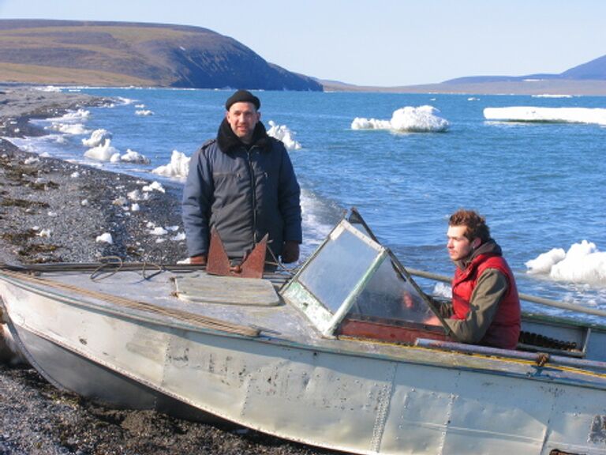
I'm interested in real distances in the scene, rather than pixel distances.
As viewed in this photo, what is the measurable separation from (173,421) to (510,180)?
26287 mm

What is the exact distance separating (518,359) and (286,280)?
1.90m

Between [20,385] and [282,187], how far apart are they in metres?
2.43

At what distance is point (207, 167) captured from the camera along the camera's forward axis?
20.1 feet

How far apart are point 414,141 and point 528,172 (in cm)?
1569

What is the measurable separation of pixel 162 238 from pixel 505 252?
654 cm

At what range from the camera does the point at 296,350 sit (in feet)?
15.8

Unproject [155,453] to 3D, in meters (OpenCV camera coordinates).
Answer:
(-0.88, 1.35, 4.81)

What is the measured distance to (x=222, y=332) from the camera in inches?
190

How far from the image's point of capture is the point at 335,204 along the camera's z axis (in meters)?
20.2

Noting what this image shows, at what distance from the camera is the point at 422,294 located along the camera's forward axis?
5254 millimetres

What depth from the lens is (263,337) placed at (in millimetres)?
4820

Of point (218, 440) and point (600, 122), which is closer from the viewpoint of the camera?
point (218, 440)

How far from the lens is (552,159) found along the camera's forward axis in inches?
1515

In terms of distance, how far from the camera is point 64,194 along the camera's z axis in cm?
1592

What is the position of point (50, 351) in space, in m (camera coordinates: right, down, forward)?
(-1.67, 0.82, 5.32)

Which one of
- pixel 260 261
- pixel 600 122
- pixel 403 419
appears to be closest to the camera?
pixel 403 419

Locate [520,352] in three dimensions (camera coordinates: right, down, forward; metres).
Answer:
(1.34, 0.77, 4.96)

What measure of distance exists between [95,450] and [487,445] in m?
2.39

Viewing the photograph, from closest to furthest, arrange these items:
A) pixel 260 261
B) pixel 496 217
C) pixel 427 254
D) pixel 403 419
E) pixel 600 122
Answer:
pixel 403 419 → pixel 260 261 → pixel 427 254 → pixel 496 217 → pixel 600 122

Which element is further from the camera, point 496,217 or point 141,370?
point 496,217

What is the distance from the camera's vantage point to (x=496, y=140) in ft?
173

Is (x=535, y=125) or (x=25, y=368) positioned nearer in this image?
(x=25, y=368)
